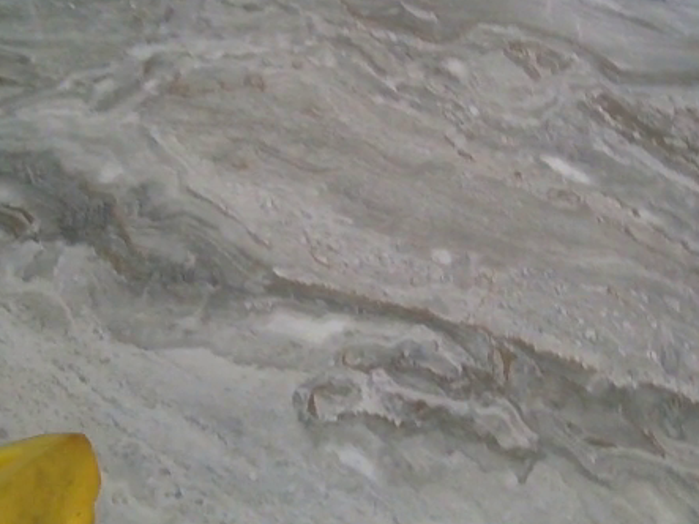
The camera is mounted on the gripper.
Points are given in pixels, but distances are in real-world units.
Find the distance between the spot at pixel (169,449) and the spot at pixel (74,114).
about 20.5 centimeters
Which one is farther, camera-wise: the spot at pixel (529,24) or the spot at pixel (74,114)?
the spot at pixel (529,24)
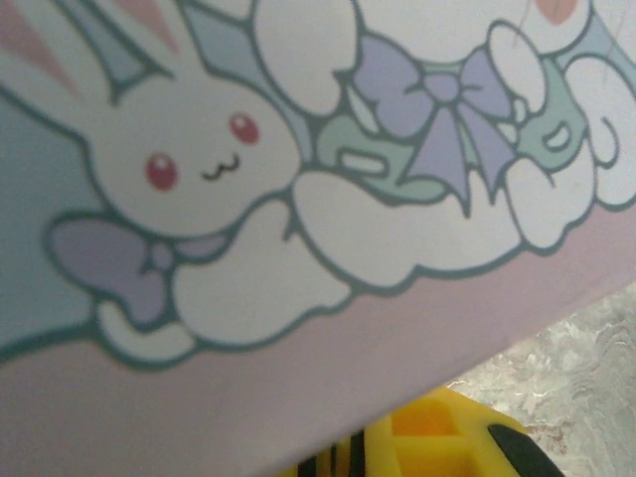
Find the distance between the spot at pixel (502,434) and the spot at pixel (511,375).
about 10.7 centimeters
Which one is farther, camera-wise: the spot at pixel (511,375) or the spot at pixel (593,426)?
the spot at pixel (593,426)
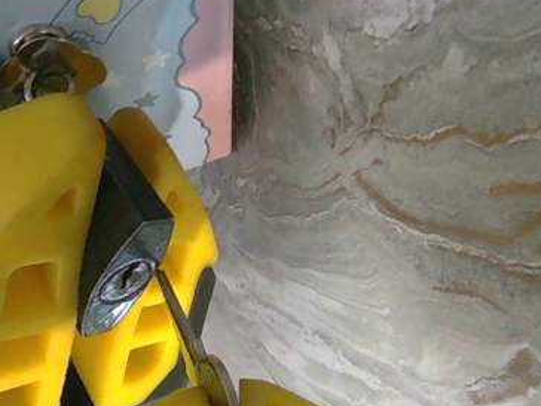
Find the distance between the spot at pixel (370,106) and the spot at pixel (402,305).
about 4.4 centimeters
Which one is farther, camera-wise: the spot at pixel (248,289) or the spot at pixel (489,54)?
the spot at pixel (248,289)
